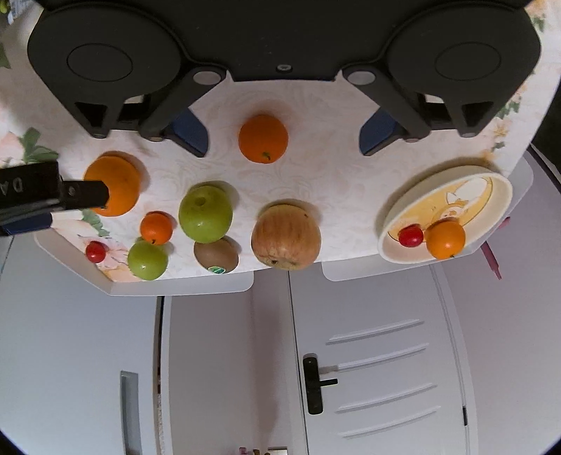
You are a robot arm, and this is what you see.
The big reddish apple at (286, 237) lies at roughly 10 in from the camera.
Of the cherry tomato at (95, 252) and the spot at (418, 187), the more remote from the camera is the cherry tomato at (95, 252).
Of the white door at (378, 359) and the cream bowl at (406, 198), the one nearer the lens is the cream bowl.
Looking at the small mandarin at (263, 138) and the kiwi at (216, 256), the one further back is the kiwi.
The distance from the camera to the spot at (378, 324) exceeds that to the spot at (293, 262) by 33 in.
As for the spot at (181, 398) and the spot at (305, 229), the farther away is the spot at (181, 398).
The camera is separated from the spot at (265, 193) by 10 in.
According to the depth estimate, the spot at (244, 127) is 7 in from the camera.
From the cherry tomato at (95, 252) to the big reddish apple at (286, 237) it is 11 in.
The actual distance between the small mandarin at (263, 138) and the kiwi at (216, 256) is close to 7 in.
